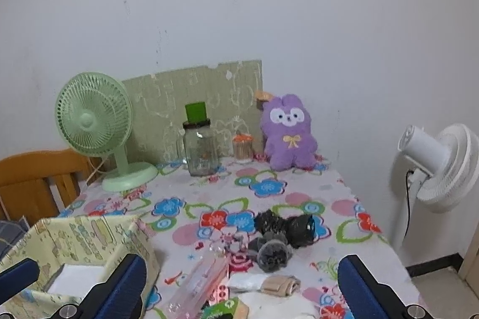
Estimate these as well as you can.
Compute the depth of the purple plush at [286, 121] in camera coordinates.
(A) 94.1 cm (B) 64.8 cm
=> (B)
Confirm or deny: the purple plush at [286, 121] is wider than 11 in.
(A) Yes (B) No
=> (B)
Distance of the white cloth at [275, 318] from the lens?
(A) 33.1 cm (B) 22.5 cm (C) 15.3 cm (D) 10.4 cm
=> (B)
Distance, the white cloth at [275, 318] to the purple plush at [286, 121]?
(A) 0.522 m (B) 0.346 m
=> (A)
